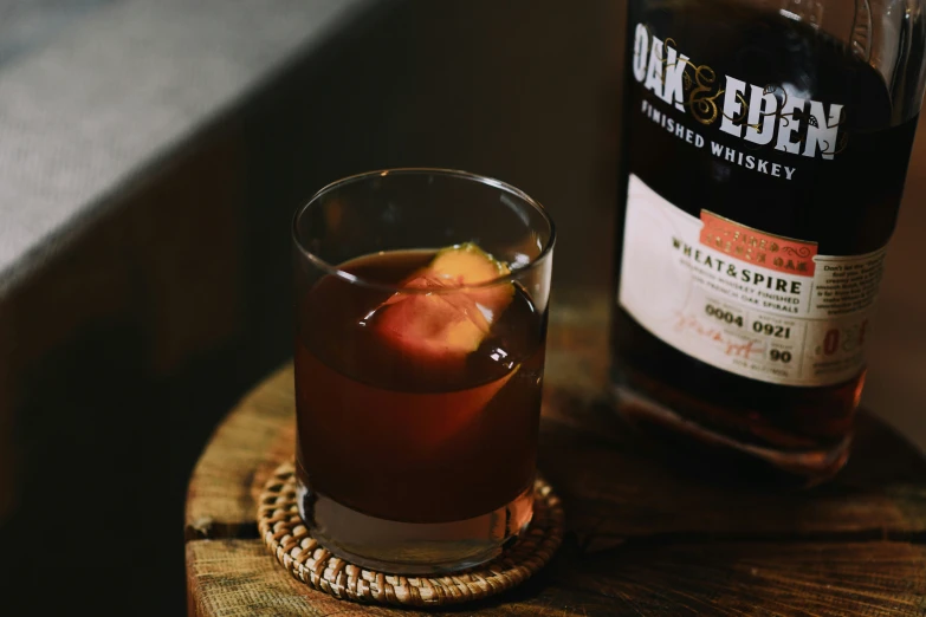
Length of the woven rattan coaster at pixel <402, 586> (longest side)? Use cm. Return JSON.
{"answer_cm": 9.2}
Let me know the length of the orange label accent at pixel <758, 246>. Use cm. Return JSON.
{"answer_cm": 4.0}
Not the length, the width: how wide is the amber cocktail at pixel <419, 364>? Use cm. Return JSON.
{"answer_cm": 7.6}
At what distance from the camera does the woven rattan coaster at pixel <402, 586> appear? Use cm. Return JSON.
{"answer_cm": 56.7}
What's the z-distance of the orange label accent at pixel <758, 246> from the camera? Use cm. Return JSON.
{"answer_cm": 58.9}
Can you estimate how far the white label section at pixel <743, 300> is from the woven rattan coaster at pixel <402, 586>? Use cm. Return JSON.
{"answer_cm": 15.1}
